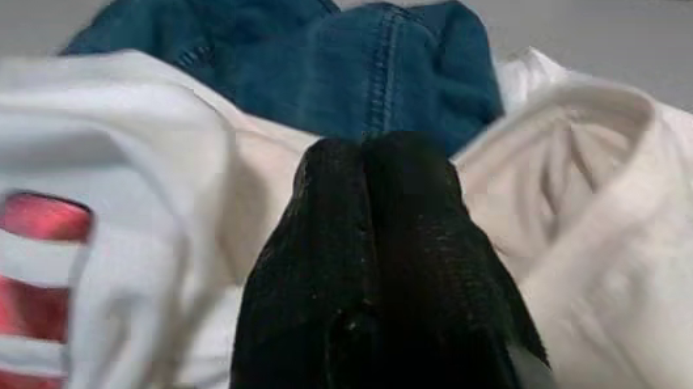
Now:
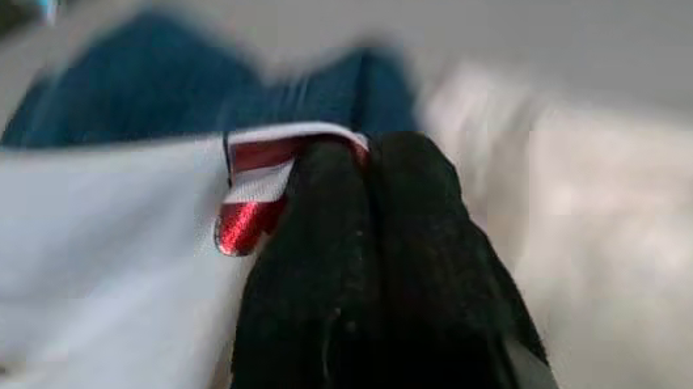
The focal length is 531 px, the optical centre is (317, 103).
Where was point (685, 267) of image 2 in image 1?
out of view
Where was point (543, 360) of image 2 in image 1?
on the gripper
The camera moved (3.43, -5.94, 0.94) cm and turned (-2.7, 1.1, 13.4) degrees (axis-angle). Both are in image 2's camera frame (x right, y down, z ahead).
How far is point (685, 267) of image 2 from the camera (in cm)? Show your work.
Match in image 1: out of view, so can't triangulate
Estimated depth ≈ 20.4 cm
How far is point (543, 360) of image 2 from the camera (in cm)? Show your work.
Match in image 1: it moves with the camera, so can't triangulate
Estimated depth ≈ 5.8 cm
